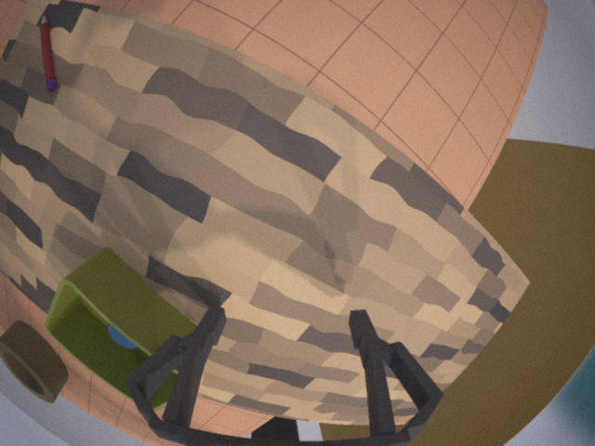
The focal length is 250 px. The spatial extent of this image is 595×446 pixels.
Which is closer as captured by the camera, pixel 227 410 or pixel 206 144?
pixel 206 144

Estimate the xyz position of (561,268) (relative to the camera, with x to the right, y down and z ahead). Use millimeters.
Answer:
(466, 81, 254)

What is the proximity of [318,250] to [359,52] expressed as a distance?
0.461ft

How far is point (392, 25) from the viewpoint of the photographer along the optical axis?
0.130 m

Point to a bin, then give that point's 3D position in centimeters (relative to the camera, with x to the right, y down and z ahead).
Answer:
[123,312], at (-11.2, 5.8, 12.5)

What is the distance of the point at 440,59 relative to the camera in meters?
0.140

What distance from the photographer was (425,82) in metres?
0.145

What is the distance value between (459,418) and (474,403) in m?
0.038

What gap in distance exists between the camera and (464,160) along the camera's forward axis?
167mm

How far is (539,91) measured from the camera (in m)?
0.751

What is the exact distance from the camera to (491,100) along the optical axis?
0.505ft

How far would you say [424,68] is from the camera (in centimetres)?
14.2

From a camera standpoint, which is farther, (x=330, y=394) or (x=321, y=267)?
(x=330, y=394)

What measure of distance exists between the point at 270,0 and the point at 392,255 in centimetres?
20.6

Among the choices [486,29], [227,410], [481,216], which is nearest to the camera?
[486,29]

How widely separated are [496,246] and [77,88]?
0.399m

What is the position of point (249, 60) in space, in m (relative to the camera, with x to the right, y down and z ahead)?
(-0.030, -0.100, 0.129)

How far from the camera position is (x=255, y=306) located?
0.180 meters
